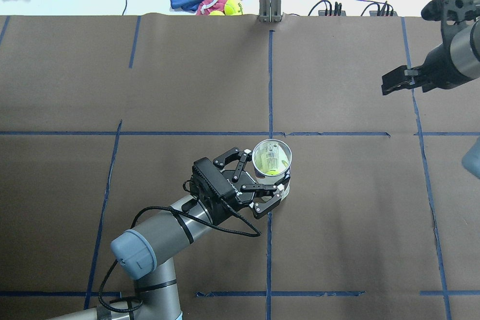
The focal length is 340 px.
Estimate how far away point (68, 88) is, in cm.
93.9
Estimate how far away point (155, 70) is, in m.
0.968
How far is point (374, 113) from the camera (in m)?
0.924
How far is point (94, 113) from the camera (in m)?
0.916
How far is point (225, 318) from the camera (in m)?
0.737
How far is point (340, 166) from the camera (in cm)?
86.3
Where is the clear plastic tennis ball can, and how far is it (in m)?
(271, 155), 0.714 m
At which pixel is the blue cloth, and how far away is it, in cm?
(191, 6), 117.6 cm
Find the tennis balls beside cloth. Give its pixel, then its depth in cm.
(231, 7), 111.5 cm
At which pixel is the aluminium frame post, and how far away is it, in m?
(270, 10), 0.991 m
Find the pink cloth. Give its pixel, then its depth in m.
(205, 7), 1.156 m
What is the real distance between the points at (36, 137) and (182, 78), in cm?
41.2
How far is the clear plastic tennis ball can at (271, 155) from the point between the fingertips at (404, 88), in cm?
30.2
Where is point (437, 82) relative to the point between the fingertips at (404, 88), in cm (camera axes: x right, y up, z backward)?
0.5, -2.2, 13.3
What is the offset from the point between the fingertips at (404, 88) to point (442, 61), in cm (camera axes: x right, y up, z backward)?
-0.2, 0.1, 16.5
